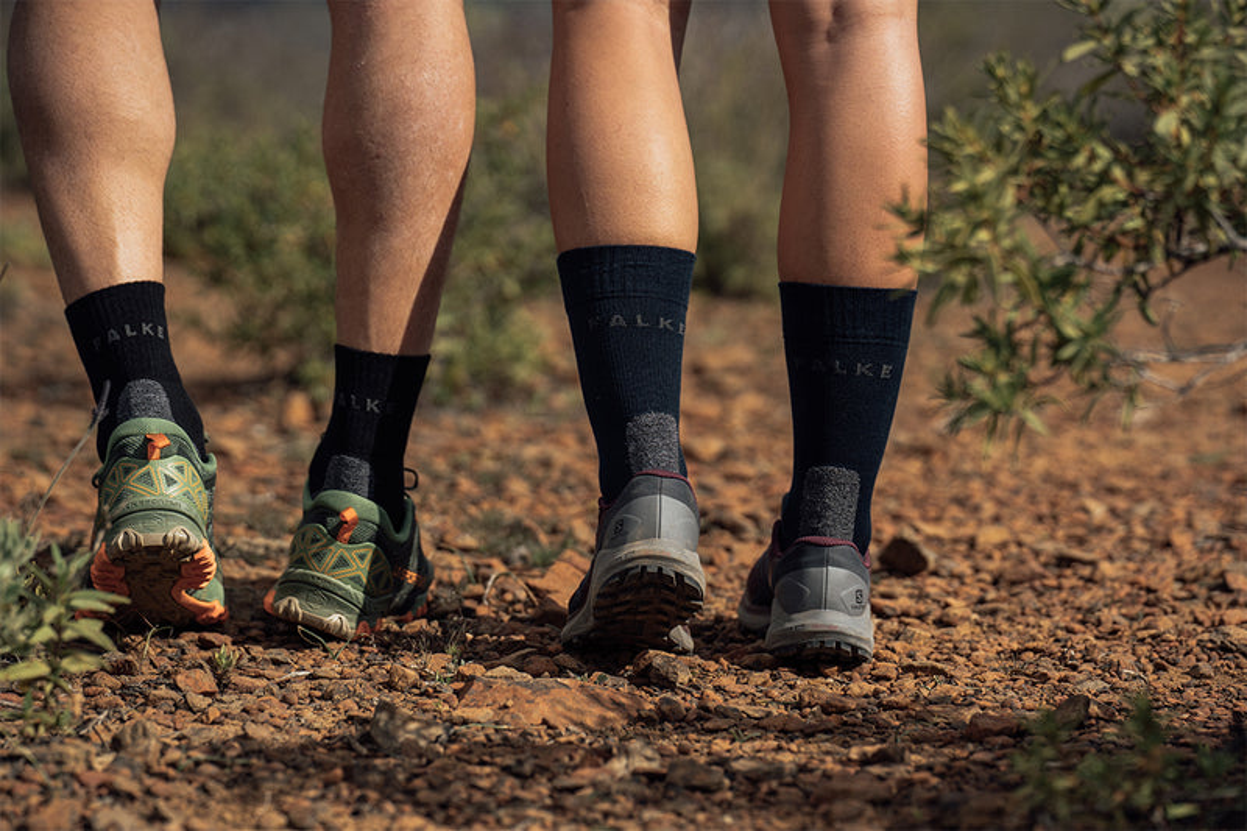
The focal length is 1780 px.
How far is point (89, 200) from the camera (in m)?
1.287
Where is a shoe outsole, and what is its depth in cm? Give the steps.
Location: (332, 619)
Endpoints: (264, 608), (420, 616)
Apparent size = √((420 − 264)² + (616 − 608)²) = 156 px
Physical size ≈ 11.6 cm
Distance from the camera = focal length × physical size ÷ apparent size = 1780 × 11.6 ÷ 156 = 132.4 cm
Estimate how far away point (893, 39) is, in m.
1.251
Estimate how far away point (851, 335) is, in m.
1.265
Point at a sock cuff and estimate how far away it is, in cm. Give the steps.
Location: (625, 273)
Endpoints: (558, 275), (691, 273)
Apparent size = √((691 − 558)² + (275 − 273)²) = 133 px
Physical size ≈ 9.4 cm
Distance from the camera = focal length × physical size ÷ apparent size = 1780 × 9.4 ÷ 133 = 125.8 cm
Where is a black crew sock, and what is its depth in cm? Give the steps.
Location: (839, 401)
Endpoints: (826, 535), (851, 289)
Apparent size = √((851 − 826)² + (535 − 289)²) = 247 px
Physical size ≈ 17.8 cm
Distance from the camera = focal length × physical size ÷ apparent size = 1780 × 17.8 ÷ 247 = 128.3 cm
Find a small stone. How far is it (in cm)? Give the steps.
Location: (404, 730)
Endpoints: (370, 721), (445, 741)
Apparent size = √((445 − 370)² + (741 − 721)²) = 78 px
Physical size ≈ 4.9 cm
Distance from the camera = focal length × physical size ÷ apparent size = 1780 × 4.9 ÷ 78 = 111.8 cm
